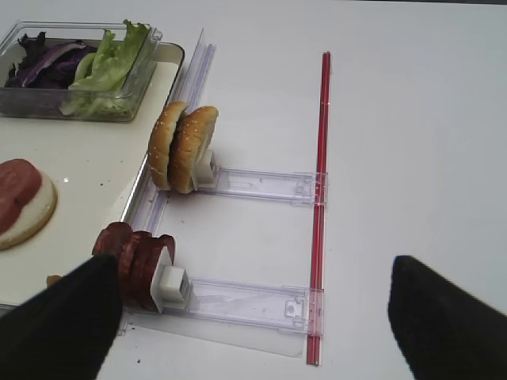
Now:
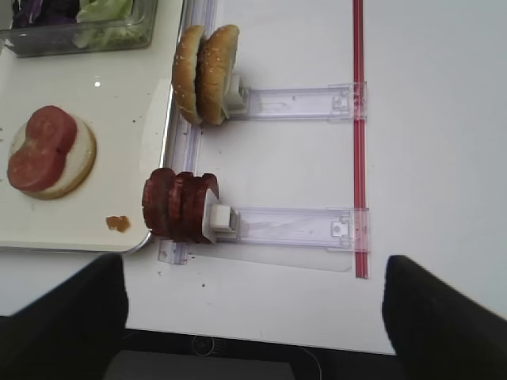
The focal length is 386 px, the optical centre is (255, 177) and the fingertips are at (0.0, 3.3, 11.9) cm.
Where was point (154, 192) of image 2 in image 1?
[107, 242]
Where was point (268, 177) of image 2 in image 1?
[227, 250]
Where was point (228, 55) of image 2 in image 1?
[205, 129]
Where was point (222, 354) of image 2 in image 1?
out of view
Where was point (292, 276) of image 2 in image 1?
[239, 358]
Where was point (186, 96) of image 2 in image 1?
[159, 158]
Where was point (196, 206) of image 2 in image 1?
[149, 263]
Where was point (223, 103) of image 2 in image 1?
[194, 173]
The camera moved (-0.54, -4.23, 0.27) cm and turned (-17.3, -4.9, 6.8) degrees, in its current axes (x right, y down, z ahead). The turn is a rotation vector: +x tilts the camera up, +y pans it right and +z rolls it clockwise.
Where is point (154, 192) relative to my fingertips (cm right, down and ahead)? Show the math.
Same point in image 1: (107, 242)
Lens distortion: small
Without the rotation = (107, 242) rotated by (17.3, 4.9, -6.8) degrees = (147, 139)
Parallax in y = 139 - 192 = -53 px
Pixels from centre = 139 - 177 = -38 px
Depth = (focal length · move down - pixels from centre · move ahead) / parallax = (386 · (-4.23) - (-38) · 0.27) / (-53) = (-1632.78 - (-10.26)) / (-53) = -1622.52 / (-53) = 30.6 cm
Right of the camera = (x - centre x) · depth / focal length = (154 - 255) · 30.6 / 386 = -8.0 cm
Down from the camera = (y - centre y) · depth / focal length = (192 - 177) · 30.6 / 386 = 1.2 cm
From the fingertips = (right, down, depth) - fingertips = (-8.0, 1.2, 30.6) - (0.0, 3.3, 11.9) = (-8.0, -2.1, 18.7) cm
Is that point where the fingertips would close? no
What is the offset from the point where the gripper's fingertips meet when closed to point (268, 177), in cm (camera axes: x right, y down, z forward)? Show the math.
Same point in image 1: (227, 250)
Lens distortion: small
Without the rotation = (227, 250) rotated by (17.3, 4.9, -6.8) degrees = (262, 133)
Parallax in y = 133 - 177 = -44 px
Pixels from centre = 133 - 177 = -44 px
Depth = (focal length · move down - pixels from centre · move ahead) / parallax = (386 · (-4.23) - (-44) · 0.27) / (-44) = (-1632.78 - (-11.88)) / (-44) = -1620.9 / (-44) = 36.8 cm
Right of the camera = (x - centre x) · depth / focal length = (268 - 255) · 36.8 / 386 = 1.2 cm
Down from the camera = (y - centre y) · depth / focal length = (177 - 177) · 36.8 / 386 = 0.0 cm
From the fingertips = (right, down, depth) - fingertips = (1.2, 0.0, 36.8) - (0.0, 3.3, 11.9) = (1.2, -3.3, 24.9) cm
Is that point where the fingertips would close? no
